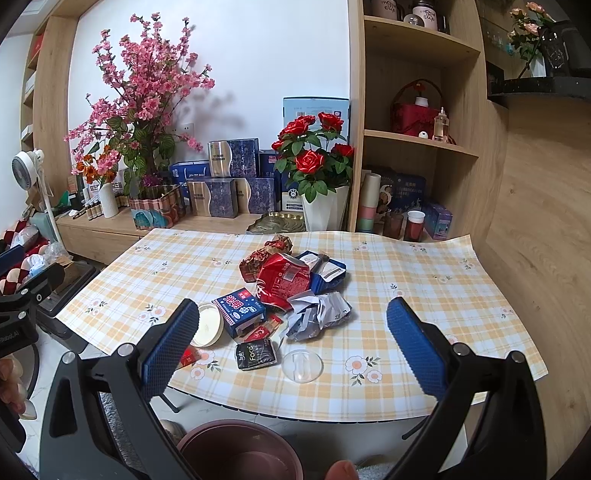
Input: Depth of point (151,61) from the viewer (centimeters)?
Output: roughly 72.1 centimeters
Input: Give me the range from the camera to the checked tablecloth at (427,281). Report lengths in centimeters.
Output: roughly 55.2 centimeters
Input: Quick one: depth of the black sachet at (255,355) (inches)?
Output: roughly 13.7 inches
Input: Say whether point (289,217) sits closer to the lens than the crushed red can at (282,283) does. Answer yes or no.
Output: no
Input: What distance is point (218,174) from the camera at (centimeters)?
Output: roughly 94.0 centimeters
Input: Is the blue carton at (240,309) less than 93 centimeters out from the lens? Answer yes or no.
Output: yes
